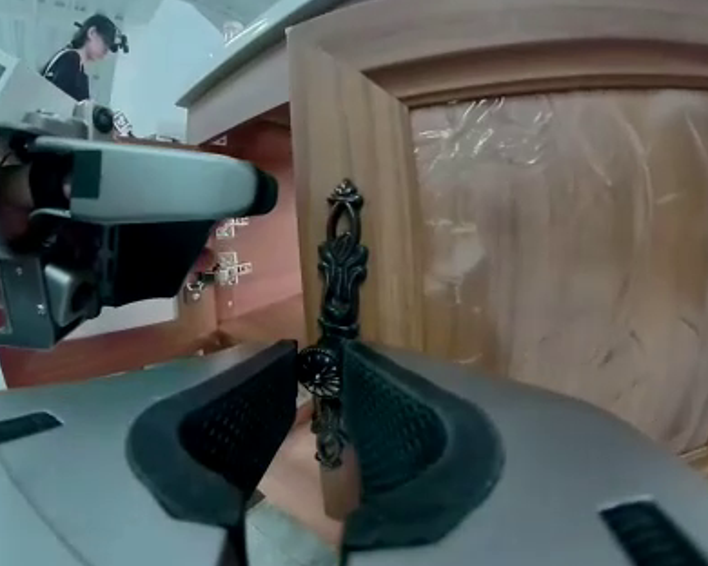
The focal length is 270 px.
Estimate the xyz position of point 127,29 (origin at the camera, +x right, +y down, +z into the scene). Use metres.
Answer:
(-2.412, -2.558, 1.506)

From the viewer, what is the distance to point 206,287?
14.22 inches

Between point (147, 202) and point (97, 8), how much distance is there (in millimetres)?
3910

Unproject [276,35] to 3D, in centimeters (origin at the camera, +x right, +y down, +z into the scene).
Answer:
(-6.8, -22.5, 17.9)

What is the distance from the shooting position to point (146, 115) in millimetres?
2148

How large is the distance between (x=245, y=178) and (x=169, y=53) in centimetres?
406.0

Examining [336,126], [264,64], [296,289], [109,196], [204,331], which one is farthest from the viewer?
[296,289]

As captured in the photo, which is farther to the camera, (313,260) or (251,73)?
(251,73)

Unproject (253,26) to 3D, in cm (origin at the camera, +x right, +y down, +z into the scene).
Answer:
(-9.6, -24.8, 18.1)

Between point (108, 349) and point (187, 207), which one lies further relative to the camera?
point (108, 349)

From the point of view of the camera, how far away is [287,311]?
0.47m

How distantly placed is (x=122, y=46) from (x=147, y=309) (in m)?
1.44

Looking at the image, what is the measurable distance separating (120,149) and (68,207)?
36 mm

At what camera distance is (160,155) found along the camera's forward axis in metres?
0.08

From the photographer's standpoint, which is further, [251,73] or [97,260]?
[251,73]

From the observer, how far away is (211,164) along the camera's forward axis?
8.8 cm

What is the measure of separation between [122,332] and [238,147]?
316mm

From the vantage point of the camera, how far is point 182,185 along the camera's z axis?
3.35 inches

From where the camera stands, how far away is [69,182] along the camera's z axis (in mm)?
66

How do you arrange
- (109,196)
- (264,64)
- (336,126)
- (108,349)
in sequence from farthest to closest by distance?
1. (108,349)
2. (264,64)
3. (336,126)
4. (109,196)

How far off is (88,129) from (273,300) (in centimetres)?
40.8

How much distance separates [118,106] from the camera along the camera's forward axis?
71.41 inches

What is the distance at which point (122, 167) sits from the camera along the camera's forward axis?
0.07 meters
